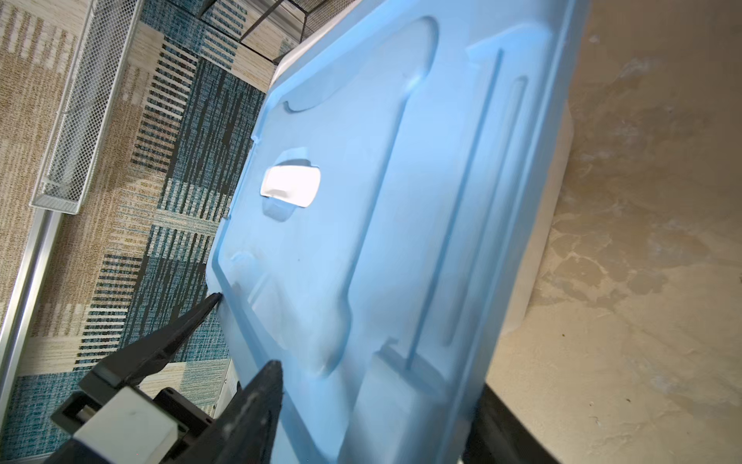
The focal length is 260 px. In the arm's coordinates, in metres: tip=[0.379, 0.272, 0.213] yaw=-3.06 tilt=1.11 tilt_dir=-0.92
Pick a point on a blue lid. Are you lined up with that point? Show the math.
Blue lid: pixel (372, 236)
Going straight down, the gripper lands at: (372, 376)
Error right in the image ≈ 0.002 m
Error up in the image ≈ 0.052 m
Image right, in the arm's axes = (cos(yaw), sin(yaw)) = (cos(-3.06), sin(-3.06)) = (-0.997, -0.082)
Image up, in the arm's axes = (-sin(yaw), cos(yaw)) = (0.082, -0.997)
Move = error right × image right + error up × image up = 0.002 × (-0.997, -0.082) + 0.052 × (0.082, -0.997) = (0.002, -0.052) m
Target = tip + move = (0.379, 0.272) + (0.002, -0.052) = (0.381, 0.220) m
Distance to move = √(0.002² + (-0.052)²) = 0.052 m
Lined up (within 0.02 m)? 0.052 ≥ 0.02, so no
